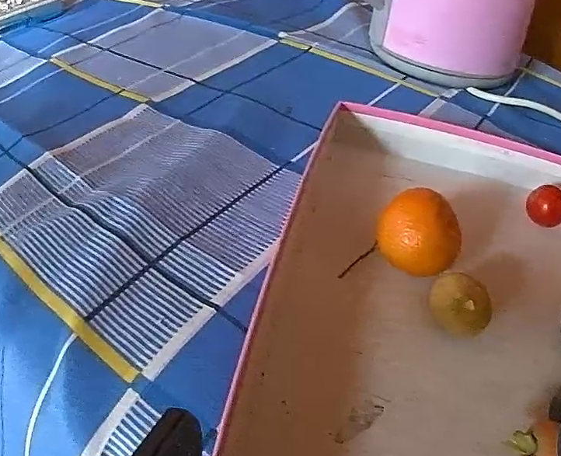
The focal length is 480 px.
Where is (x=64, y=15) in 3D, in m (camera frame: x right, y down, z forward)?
(-0.288, -0.274, 0.528)

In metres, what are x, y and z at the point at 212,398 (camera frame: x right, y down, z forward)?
(-0.028, 0.064, 0.175)

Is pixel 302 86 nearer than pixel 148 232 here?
No

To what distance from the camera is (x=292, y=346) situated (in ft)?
0.632

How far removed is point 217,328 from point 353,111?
16.1 centimetres

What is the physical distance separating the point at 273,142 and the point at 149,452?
0.798ft

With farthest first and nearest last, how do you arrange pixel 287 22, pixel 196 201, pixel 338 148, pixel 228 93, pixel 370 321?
pixel 287 22 > pixel 228 93 > pixel 338 148 > pixel 196 201 > pixel 370 321

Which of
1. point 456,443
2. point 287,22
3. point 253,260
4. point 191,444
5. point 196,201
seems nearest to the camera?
point 191,444

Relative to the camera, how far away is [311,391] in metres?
0.177

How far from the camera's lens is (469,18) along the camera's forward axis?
1.134ft

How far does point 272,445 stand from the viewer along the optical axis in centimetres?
16.1

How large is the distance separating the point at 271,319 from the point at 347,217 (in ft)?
0.270

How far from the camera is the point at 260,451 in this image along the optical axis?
15.9 centimetres

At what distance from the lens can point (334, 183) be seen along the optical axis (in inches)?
10.66

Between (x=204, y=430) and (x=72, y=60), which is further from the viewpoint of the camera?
(x=72, y=60)

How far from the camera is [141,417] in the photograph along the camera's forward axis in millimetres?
171

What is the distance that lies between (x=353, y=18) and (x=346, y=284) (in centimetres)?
38.4

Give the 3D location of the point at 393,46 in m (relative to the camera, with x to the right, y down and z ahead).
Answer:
(0.093, -0.162, 0.392)

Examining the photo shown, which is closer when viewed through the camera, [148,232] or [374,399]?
[374,399]

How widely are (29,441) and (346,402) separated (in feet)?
0.480

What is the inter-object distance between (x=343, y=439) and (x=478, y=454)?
0.053m

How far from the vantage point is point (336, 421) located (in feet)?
0.551

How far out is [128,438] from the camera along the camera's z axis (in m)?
0.166
